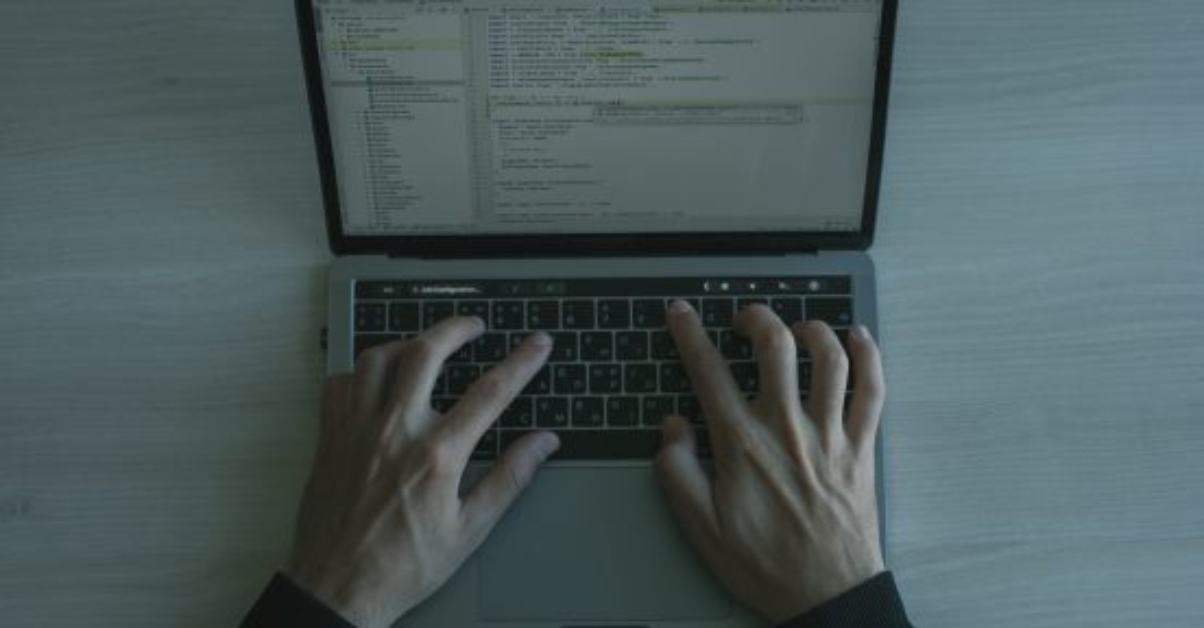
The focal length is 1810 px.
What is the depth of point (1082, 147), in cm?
104.1
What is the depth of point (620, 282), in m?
1.009
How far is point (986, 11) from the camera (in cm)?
105.6
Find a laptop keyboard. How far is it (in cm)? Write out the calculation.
Pixel: (594, 349)
Edges: (358, 354), (843, 341)
Size in the image = √((843 - 358)² + (354 - 341)²) = 485 px
Actual size ≈ 26.8 cm
Depth = focal length · actual size / size in the image = 1810 · 26.8 / 485 = 100.0 cm
